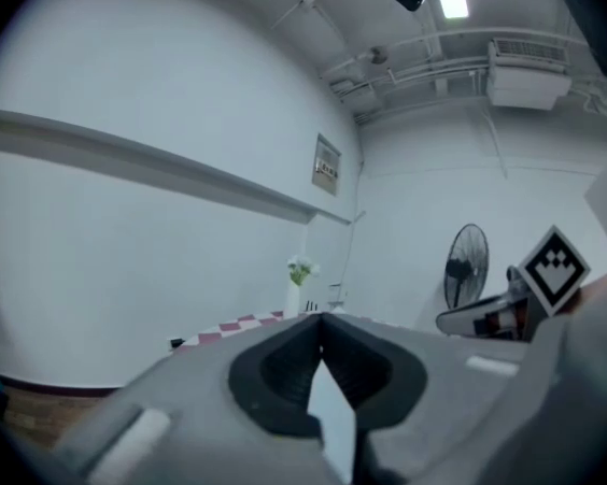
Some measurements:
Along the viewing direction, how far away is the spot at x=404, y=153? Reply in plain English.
Roughly 1.60 m from the viewpoint.
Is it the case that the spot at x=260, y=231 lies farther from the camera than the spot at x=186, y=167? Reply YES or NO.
YES
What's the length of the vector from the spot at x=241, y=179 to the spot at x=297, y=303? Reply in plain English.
Just about 0.79 m.
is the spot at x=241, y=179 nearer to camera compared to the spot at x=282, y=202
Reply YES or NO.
YES
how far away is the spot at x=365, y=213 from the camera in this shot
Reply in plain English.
It's roughly 1.90 m from the lens.
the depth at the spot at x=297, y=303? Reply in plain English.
Depth: 0.71 m.
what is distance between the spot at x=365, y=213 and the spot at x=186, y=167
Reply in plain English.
approx 1.83 m
